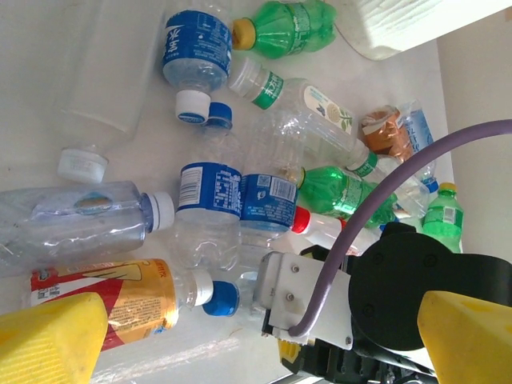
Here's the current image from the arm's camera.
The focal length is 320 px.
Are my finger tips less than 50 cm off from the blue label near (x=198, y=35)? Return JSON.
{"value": true}
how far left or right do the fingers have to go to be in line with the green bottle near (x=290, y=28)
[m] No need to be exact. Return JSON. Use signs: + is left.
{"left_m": -0.03}
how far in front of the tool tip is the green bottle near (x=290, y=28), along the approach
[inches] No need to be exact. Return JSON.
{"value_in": 13}
